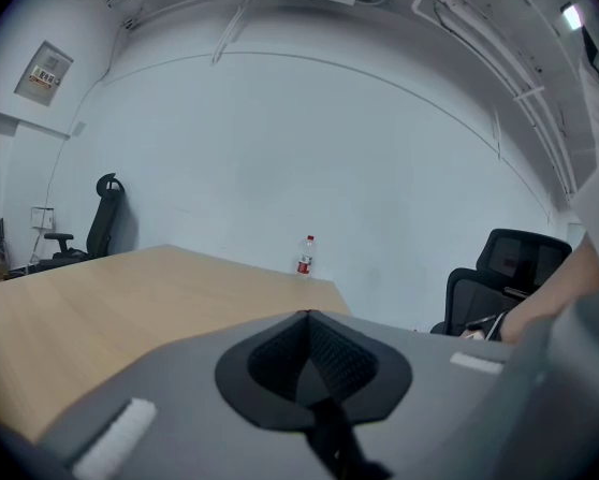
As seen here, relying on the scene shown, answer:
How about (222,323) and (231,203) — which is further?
(231,203)

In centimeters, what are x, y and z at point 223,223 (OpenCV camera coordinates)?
(-40.9, -8.4, 83.5)

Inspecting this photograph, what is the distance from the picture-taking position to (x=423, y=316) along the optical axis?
37.38 inches

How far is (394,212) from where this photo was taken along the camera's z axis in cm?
84.9

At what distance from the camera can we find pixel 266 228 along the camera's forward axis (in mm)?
843

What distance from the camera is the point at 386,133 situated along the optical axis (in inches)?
31.12

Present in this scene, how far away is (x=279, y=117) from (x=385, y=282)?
115.7 cm

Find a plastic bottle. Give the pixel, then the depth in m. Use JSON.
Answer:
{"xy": [306, 257], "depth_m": 0.810}

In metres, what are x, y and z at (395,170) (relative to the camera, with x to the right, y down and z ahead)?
(0.568, -0.414, 0.819)

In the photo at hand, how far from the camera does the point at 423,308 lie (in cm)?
94.1

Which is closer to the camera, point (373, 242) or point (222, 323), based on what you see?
point (222, 323)

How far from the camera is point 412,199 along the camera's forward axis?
2.764 feet

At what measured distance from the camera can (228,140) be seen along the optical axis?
77.7 centimetres

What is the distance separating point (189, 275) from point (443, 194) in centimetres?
150.5

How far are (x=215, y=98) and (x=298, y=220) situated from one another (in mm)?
933

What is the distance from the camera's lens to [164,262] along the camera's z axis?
23.69 inches

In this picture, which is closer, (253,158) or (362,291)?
(253,158)

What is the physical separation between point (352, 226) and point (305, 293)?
17.48 inches
